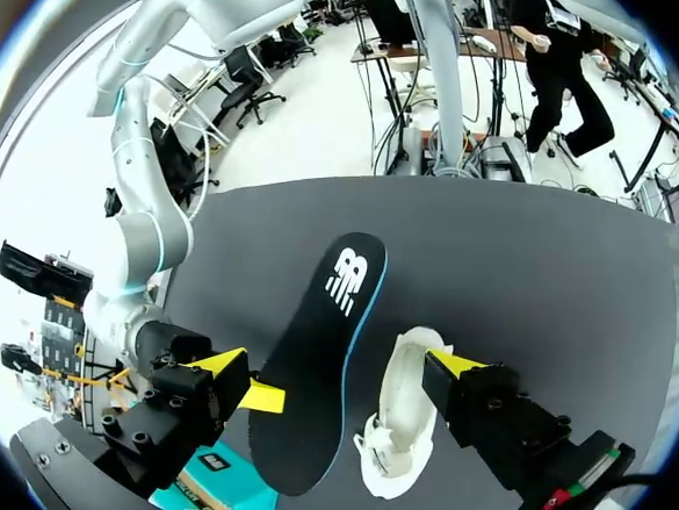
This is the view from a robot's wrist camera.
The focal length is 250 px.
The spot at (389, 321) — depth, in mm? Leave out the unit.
395
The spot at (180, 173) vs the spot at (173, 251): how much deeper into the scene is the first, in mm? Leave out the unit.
1557
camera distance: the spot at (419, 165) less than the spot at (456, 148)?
no
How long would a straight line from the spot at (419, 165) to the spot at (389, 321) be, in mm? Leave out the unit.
887
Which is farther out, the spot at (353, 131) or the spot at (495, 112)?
spot at (353, 131)
